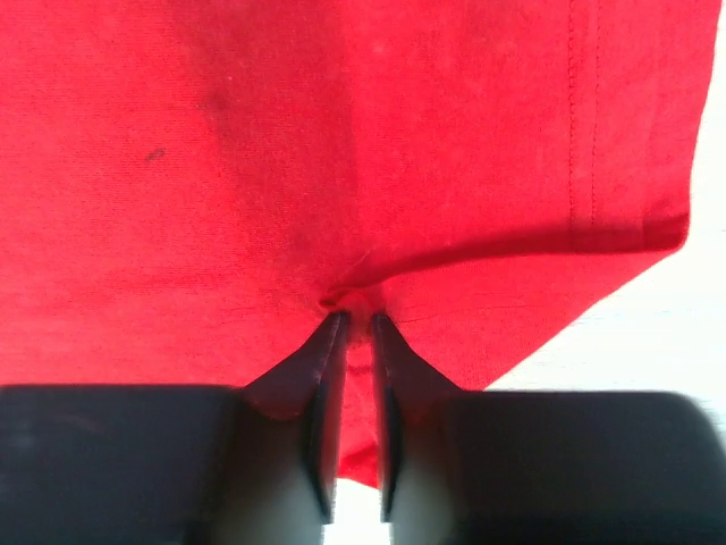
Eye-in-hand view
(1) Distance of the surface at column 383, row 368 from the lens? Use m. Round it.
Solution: Close to 0.10 m.
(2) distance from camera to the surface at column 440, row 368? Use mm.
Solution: 171 mm from the camera.
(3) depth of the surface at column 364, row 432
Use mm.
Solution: I'd say 189 mm.
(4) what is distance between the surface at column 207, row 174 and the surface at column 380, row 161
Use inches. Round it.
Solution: Estimated: 2 in.
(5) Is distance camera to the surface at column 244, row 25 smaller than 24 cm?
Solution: Yep
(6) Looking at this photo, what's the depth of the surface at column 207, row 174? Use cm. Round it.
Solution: Depth: 12 cm.
